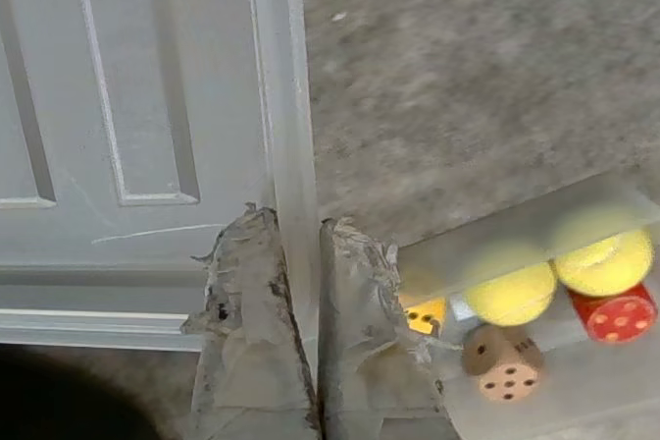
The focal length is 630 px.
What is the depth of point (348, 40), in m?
0.42
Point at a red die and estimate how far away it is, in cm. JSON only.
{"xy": [615, 312], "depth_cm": 47.3}
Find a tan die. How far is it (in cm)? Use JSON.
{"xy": [501, 363], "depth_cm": 51.6}
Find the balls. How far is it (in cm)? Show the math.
Position in the image: (509, 292)
Edges: (474, 313), (556, 284)
Size in pixels = √((556 - 474)² + (313 - 284)²) = 87 px
Actual size ≈ 6.2 cm
Distance from the camera = focal length · actual size / size in pixels = 630 · 6.2 / 87 = 44.9 cm
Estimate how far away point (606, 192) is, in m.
0.45
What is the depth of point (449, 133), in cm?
45.5
